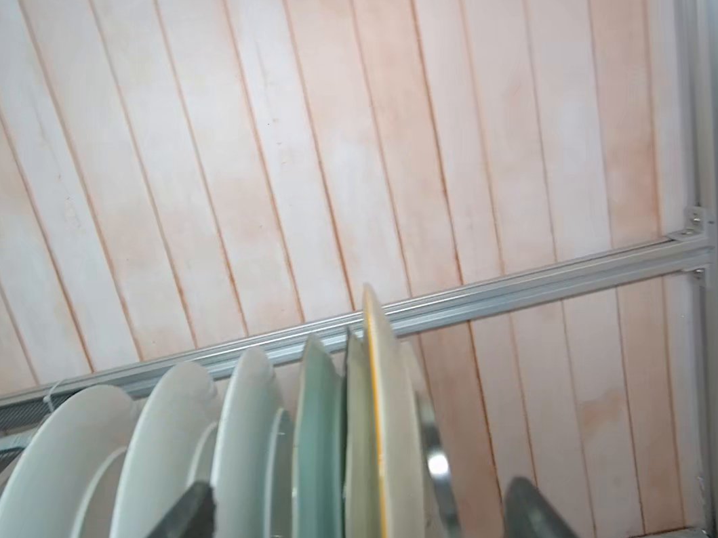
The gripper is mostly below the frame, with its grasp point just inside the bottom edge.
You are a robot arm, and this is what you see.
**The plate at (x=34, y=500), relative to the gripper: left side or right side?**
left

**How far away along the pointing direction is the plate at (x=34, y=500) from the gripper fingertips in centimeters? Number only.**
9.1

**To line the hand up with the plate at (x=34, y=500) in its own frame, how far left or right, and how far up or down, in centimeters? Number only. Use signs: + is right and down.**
[-17.0, 12.5]

